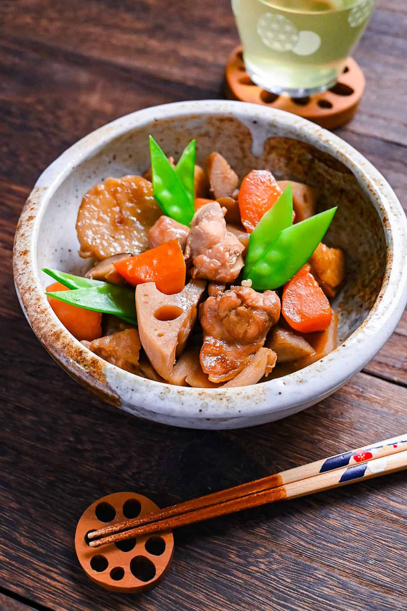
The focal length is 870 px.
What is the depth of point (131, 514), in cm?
40.7
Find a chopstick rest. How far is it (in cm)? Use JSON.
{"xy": [127, 553], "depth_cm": 39.0}
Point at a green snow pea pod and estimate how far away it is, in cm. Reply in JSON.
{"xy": [270, 228], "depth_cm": 43.5}
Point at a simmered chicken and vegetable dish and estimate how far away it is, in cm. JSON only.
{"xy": [202, 274], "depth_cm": 41.7}
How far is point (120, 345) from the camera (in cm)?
41.2
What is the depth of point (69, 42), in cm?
65.2
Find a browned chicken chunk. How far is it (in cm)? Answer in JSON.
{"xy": [235, 329], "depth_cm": 40.1}
